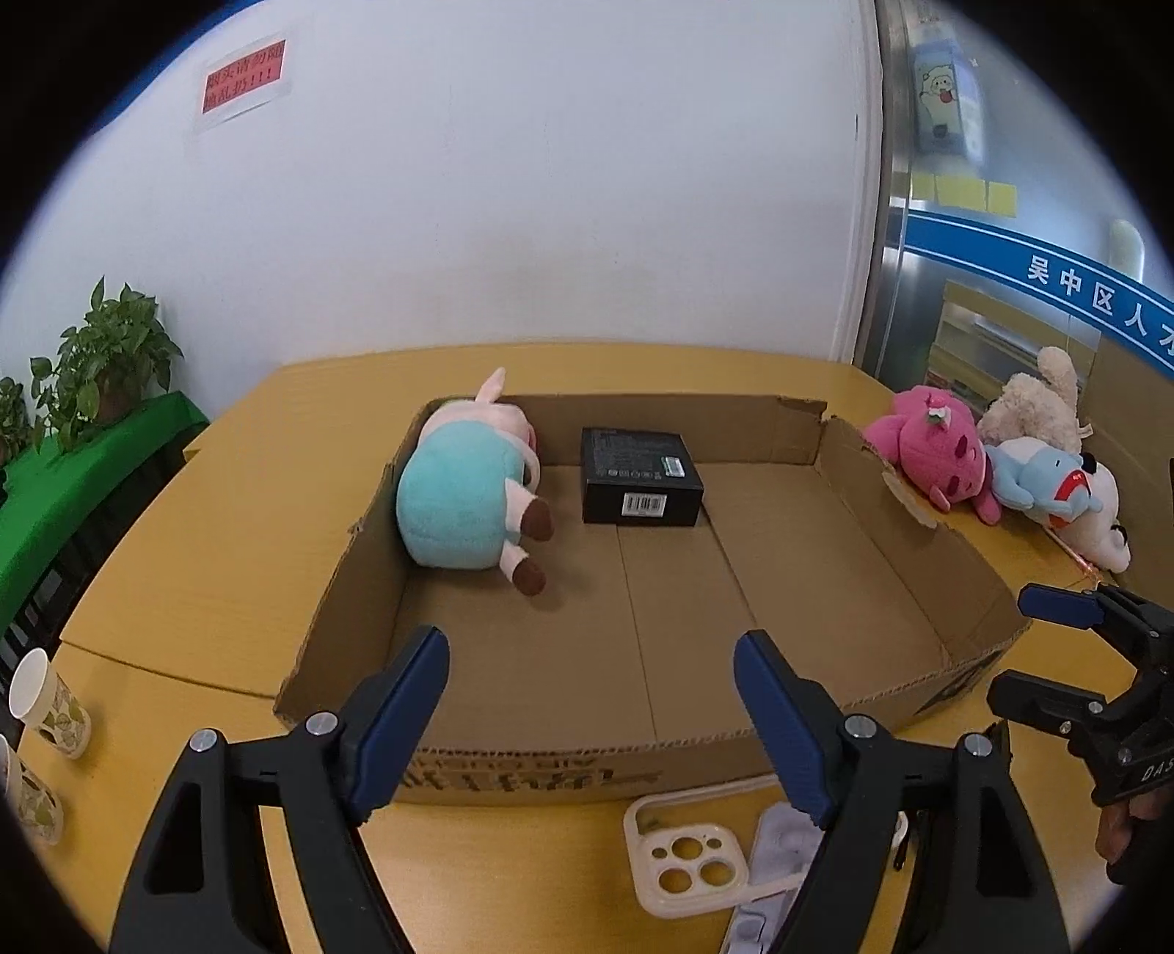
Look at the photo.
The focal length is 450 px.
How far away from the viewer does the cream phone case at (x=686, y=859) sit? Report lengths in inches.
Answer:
6.2 in
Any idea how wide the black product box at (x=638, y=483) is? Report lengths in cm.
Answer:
10.3 cm
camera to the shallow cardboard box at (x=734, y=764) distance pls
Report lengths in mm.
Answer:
180 mm
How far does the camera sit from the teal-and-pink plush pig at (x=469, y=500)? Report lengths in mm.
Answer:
278 mm
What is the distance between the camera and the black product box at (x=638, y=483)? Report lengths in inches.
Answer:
14.3 in
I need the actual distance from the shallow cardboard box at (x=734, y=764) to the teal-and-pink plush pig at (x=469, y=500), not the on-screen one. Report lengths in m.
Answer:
0.214 m
